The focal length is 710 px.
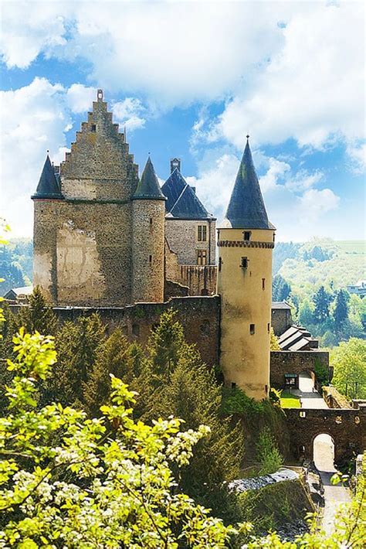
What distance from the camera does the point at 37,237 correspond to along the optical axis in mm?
43531

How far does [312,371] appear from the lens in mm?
54875

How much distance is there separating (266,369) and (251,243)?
23.9 ft

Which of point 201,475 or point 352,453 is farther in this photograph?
point 352,453

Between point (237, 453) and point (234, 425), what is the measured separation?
530 cm

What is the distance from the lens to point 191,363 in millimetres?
34688

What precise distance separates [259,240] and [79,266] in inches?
459

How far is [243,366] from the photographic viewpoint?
130 ft

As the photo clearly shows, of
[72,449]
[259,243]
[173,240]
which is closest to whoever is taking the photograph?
[72,449]

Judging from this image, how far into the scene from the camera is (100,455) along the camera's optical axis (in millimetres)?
12656

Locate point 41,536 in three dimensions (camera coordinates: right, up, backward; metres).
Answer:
(-2.15, -3.96, -10.74)

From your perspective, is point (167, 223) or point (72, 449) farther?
point (167, 223)

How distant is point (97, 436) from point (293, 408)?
111 ft

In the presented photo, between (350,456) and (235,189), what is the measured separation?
57.9ft

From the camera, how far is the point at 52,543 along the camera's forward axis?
52.5 feet

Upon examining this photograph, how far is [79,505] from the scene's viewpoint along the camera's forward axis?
39.2 feet

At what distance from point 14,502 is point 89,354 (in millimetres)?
22373

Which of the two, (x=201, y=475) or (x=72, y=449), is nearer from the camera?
(x=72, y=449)

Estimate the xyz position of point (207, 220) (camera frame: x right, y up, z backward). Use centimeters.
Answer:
(182, 402, -5309)

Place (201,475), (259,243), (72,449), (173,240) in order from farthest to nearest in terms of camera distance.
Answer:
1. (173,240)
2. (259,243)
3. (201,475)
4. (72,449)

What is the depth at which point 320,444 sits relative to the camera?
4941 cm

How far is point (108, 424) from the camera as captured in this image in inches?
1001

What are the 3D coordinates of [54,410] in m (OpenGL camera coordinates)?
(-1.87, -1.97, -10.32)
